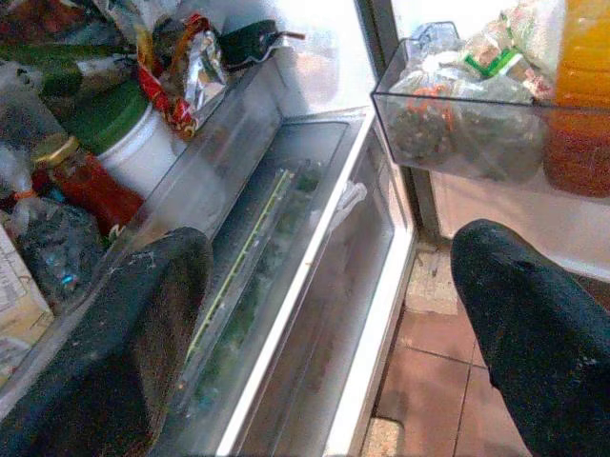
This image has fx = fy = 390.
From the viewpoint of this photo, the fridge drawer at (285,277) is 41.5 cm away.
The straight-line distance between point (457,173) and the fridge drawer at (285,277) is 20.2 cm.
The distance from point (103,115) to point (429,231) is 54.7 cm.
The distance between the lens and point (457,173) is 36.1 cm.
